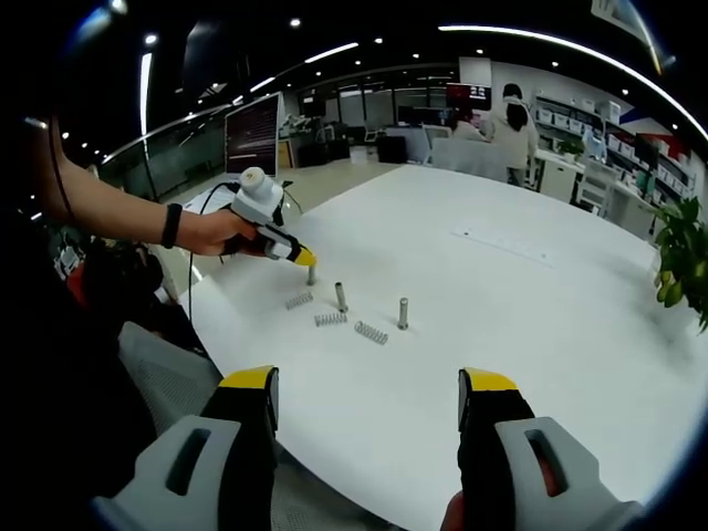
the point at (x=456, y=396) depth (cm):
25.3
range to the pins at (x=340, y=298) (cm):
37.2
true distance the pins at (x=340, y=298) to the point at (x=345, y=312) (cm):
3.3
